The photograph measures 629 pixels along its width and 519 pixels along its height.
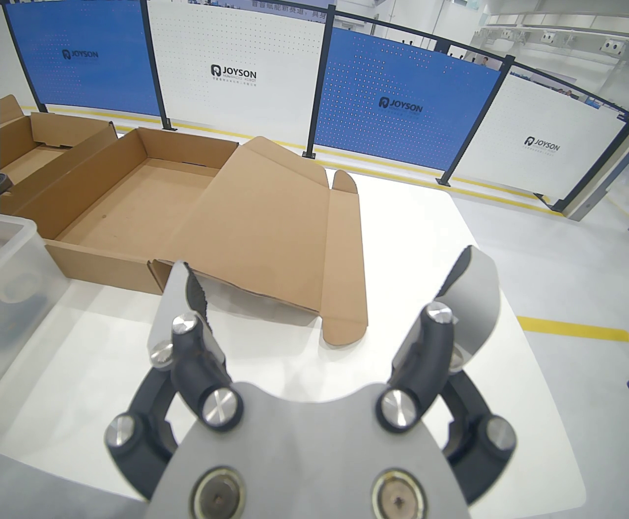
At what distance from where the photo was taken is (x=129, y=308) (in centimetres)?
27.7

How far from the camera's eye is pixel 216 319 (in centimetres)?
28.5

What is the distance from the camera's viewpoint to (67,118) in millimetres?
442

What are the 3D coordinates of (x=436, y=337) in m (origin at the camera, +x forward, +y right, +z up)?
(0.072, 0.039, -0.028)

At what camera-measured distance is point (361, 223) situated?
17.97 inches

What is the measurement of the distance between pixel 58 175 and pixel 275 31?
216.7 cm

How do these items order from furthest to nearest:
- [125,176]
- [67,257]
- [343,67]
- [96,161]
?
[343,67] > [125,176] > [96,161] > [67,257]

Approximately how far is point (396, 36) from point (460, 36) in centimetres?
118.3

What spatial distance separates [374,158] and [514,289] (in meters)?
1.726

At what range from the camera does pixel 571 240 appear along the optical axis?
2.081 meters

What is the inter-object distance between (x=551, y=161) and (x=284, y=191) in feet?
10.279

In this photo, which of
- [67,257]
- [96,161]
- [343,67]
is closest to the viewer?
[67,257]

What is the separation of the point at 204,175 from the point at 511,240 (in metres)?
2.382

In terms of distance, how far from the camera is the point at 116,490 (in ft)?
0.555

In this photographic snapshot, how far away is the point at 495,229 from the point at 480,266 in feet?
8.009

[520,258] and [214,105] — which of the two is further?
[214,105]

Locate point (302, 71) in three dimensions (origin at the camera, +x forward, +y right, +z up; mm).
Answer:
(1980, -89, 1540)

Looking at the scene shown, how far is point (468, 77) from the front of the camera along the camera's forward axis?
185.1cm

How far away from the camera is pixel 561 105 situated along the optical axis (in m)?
1.859

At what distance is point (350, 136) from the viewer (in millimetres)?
2337

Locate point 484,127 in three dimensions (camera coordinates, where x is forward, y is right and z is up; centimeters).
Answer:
(210.1, 159.5, 114.1)

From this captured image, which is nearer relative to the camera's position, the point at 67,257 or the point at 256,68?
the point at 67,257
